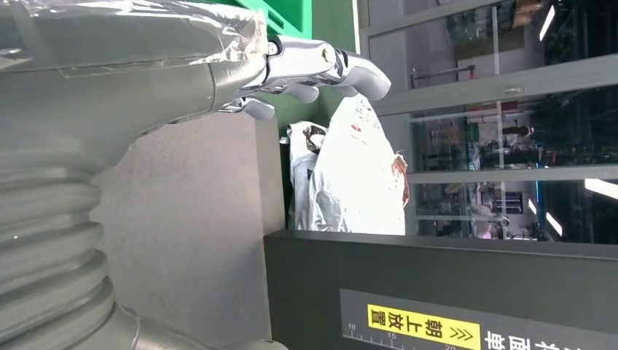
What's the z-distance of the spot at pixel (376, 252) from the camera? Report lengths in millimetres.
263

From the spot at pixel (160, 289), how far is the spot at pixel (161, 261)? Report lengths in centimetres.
1.9

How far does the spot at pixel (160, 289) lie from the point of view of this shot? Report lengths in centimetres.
22.3

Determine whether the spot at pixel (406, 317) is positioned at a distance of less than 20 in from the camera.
yes

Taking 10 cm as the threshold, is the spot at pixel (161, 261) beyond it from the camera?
yes

